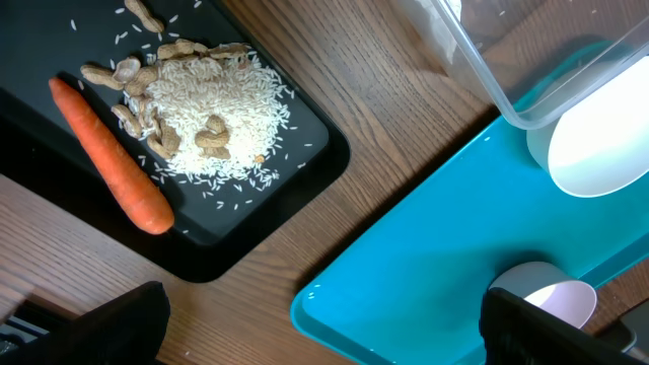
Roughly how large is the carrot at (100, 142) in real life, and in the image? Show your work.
Actual size ≈ 13.5 cm
Opposite edges: (53, 78), (165, 232)
Apparent size = √((165 - 53)² + (232 - 78)²) = 190 px
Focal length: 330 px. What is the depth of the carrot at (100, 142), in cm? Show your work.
Distance = focal length · actual size / apparent size = 330 · 13.5 / 190 = 23.4 cm
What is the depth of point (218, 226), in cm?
31.1
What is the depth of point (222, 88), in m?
0.242
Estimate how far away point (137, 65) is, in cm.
22.9
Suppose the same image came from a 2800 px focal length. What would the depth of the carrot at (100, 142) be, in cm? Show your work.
Distance = focal length · actual size / apparent size = 2800 · 13.5 / 190 = 198.9 cm
